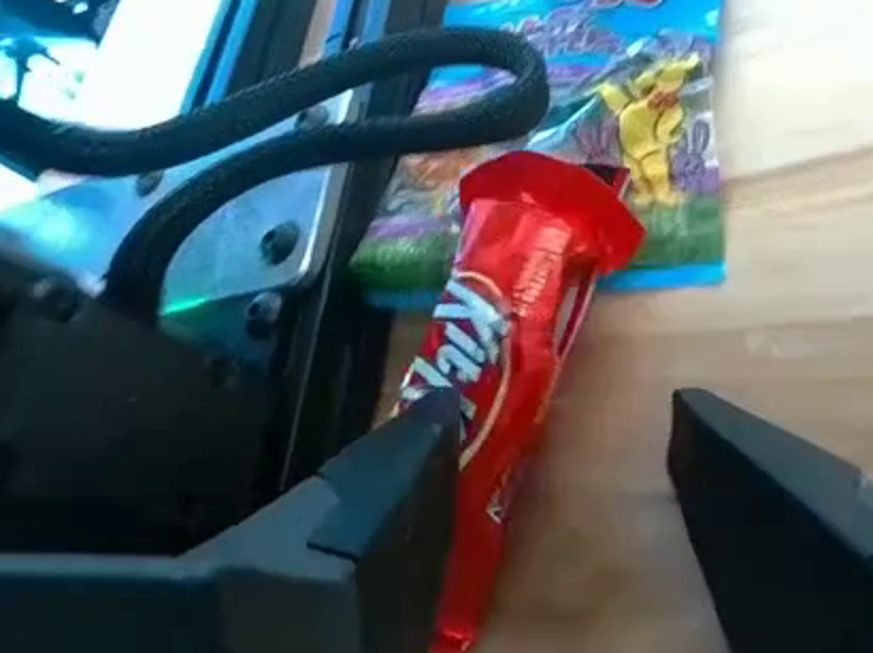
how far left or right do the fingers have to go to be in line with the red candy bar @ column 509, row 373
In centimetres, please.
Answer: 1.1 centimetres left.
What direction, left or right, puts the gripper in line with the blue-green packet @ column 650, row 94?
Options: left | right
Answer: right
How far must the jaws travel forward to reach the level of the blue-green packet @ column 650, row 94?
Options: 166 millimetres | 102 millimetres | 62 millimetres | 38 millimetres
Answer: 38 millimetres
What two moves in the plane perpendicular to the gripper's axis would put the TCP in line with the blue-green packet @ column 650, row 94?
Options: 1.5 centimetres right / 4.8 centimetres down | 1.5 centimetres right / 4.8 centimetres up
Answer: 1.5 centimetres right / 4.8 centimetres up
